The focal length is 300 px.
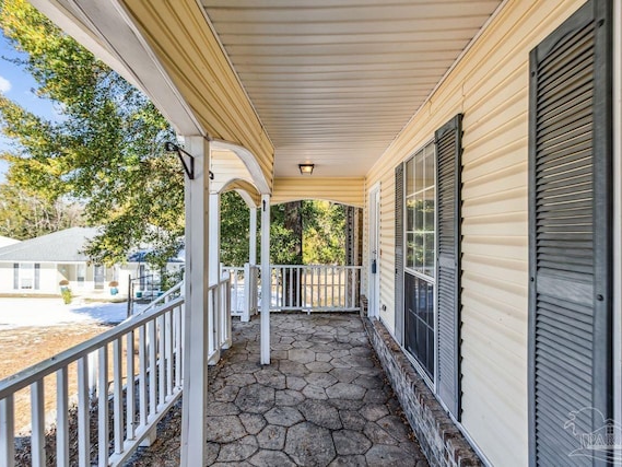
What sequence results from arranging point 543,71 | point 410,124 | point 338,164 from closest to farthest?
1. point 543,71
2. point 410,124
3. point 338,164

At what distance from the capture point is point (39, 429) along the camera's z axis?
138 centimetres

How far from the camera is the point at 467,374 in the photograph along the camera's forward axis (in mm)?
1880

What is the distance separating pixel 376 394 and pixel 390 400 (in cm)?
17

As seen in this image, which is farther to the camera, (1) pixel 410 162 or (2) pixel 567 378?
(1) pixel 410 162

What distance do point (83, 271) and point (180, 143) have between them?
42.0ft

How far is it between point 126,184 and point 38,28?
3142 mm

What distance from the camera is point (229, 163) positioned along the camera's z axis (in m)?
3.82

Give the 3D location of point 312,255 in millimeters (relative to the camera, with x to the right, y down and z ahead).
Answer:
(62, 947, 12882)

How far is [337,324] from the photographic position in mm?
5653

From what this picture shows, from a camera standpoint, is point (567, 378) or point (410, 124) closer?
point (567, 378)

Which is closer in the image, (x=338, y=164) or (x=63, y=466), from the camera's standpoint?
(x=63, y=466)

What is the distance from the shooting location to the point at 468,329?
74.2 inches

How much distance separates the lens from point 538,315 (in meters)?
1.26

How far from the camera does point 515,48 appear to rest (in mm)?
1450

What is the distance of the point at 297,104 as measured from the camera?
8.69 ft

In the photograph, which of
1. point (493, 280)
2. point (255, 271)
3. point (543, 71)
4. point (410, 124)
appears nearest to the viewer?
point (543, 71)

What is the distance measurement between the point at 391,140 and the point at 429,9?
2297mm

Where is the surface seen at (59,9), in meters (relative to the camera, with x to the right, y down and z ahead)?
(-0.92, -0.82, 1.10)

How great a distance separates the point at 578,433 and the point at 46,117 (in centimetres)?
913

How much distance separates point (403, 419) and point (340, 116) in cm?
290

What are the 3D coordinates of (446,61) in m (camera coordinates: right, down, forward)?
(0.90, -1.14, 1.98)

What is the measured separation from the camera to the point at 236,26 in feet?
5.29
